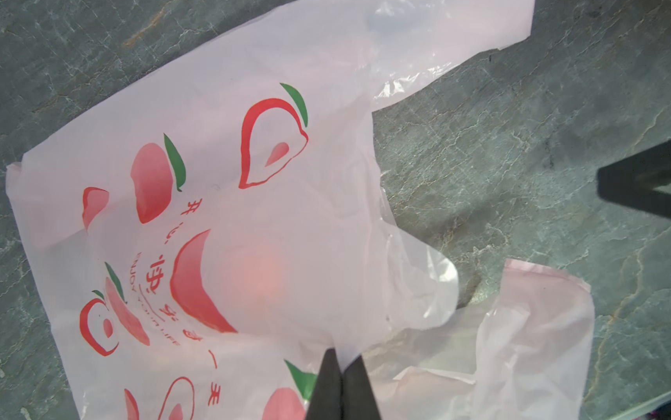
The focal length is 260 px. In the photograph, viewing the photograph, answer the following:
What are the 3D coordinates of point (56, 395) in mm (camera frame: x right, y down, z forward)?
(-281, 174, 260)

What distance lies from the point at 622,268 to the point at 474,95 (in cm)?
21.7

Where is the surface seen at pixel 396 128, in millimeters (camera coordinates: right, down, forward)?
(60, -75, 262)

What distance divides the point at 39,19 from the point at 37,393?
0.351m

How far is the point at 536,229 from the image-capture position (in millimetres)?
260

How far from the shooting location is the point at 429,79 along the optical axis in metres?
0.262

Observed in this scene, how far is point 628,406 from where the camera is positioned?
0.847 feet

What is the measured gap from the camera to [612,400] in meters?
0.259

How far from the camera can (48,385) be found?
26.0 cm

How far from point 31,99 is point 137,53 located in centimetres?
11.4

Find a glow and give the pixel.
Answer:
(256, 270)

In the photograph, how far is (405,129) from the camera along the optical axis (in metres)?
0.262

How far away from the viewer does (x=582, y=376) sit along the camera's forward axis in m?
0.250

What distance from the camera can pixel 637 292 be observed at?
0.851ft

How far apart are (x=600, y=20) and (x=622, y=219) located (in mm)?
185
